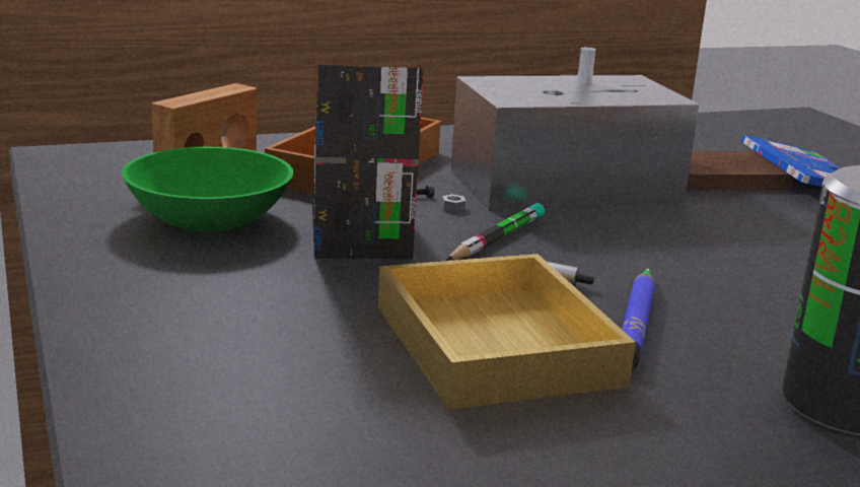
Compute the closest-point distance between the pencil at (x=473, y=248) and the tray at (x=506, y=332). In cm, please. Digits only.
4.9

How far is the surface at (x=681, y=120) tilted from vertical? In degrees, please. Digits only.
0

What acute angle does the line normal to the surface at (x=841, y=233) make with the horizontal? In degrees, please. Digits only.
0

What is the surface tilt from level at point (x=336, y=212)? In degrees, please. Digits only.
90

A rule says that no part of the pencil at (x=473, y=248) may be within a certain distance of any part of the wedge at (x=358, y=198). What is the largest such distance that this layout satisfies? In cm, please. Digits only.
2.3

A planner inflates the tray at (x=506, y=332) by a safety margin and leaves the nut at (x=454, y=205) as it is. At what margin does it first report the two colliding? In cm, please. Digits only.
14.6

